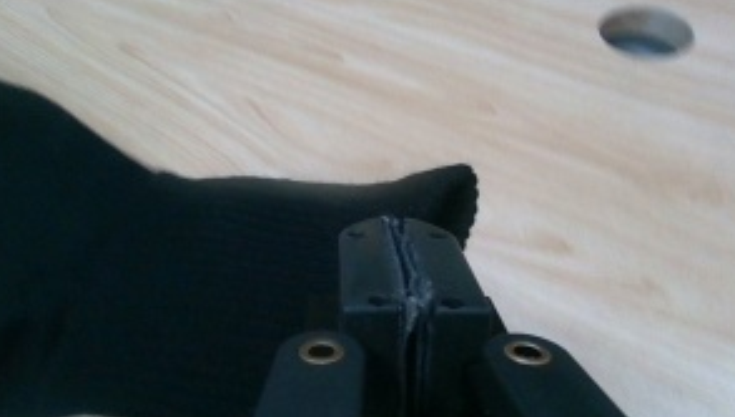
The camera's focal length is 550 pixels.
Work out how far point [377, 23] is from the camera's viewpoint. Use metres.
About 0.355 m
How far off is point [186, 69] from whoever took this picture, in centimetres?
About 33.9 cm
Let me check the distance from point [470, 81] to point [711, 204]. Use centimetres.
About 13.3 cm
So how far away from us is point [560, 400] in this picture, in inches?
About 2.5 in
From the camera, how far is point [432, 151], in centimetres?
About 27.9 cm
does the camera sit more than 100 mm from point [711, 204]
Yep
